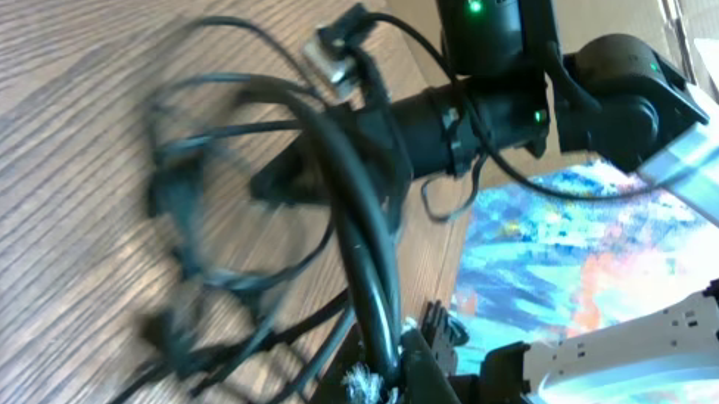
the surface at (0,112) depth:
12.1 inches
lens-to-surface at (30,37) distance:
13.1 inches
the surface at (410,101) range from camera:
12.6 inches
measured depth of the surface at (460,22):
11.3 inches
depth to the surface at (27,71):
12.9 inches
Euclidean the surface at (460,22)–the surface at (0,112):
11.4 inches
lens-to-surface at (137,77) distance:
15.6 inches
